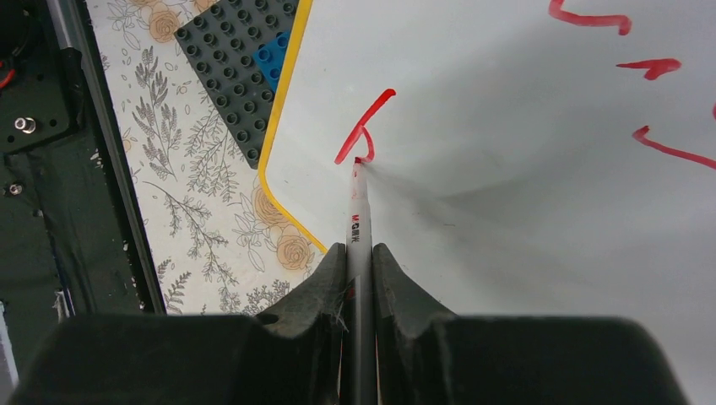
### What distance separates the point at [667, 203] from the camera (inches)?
The camera is separated from the point at [667, 203] by 4.7 inches.

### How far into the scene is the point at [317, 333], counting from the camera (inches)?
The camera sees the point at [317, 333] at a depth of 2.5 inches.

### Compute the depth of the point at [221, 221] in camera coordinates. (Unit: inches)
In camera coordinates, the point at [221, 221] has a depth of 11.3 inches.

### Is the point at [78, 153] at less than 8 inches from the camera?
no

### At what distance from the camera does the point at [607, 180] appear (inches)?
The point at [607, 180] lies at roughly 4.9 inches from the camera.

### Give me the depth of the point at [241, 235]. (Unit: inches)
The point at [241, 235] has a depth from the camera of 11.3 inches.

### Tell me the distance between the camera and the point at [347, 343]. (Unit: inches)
The distance between the lens and the point at [347, 343] is 3.8 inches.

